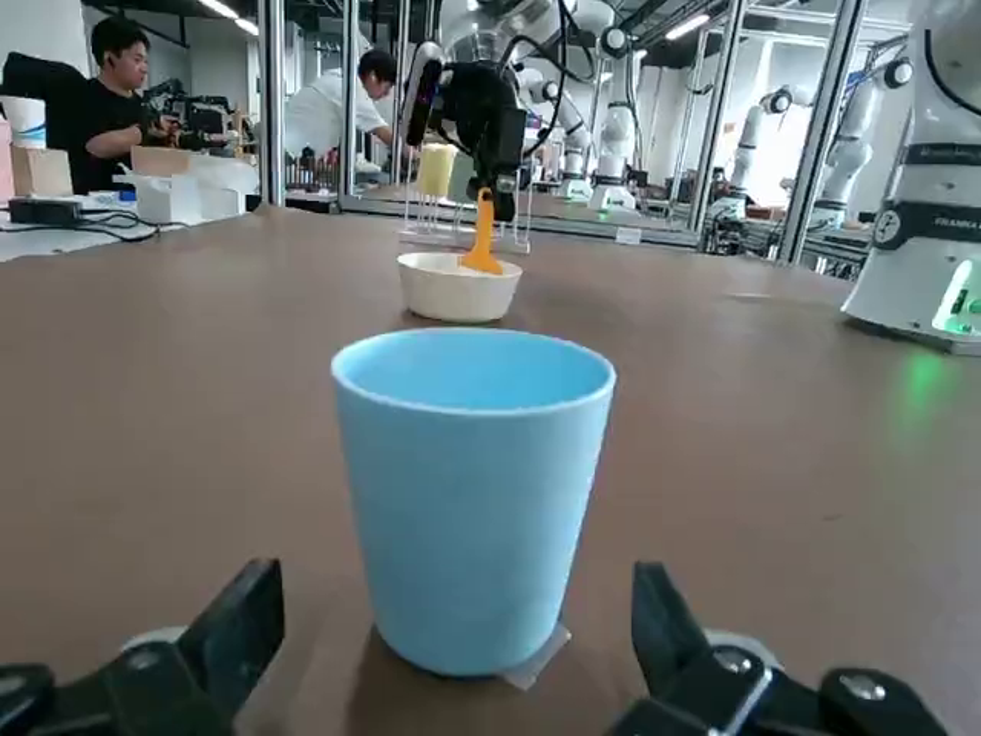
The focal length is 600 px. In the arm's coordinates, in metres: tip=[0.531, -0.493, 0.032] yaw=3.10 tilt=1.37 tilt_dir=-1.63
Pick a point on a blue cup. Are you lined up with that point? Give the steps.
Blue cup: pixel (471, 497)
Spot straight below the gripper: (453, 670)
Gap right in the picture ≈ 0.002 m
Gap up in the picture ≈ -0.013 m (as if seen from straight overhead; perspective puts the point's pixel above the landing spot)
Picture right, in the arm's axes = (cos(yaw), sin(yaw)) = (cos(3.10), sin(3.10)) = (-0.999, 0.042)
Picture up, in the arm's axes = (-sin(yaw), cos(yaw)) = (-0.042, -0.999)
Move = gap right × picture right + gap up × picture up = 0.002 × (-0.999, 0.042) + (-0.013) × (-0.042, -0.999) = (-0.001, 0.013) m
New position = tip + move = (0.531, -0.493) + (-0.001, 0.013) = (0.530, -0.480) m
Length of the move = √((-0.001)² + 0.013²) = 0.013 m
Lined up (within 0.02 m)? 0.013 < 0.02, so yes
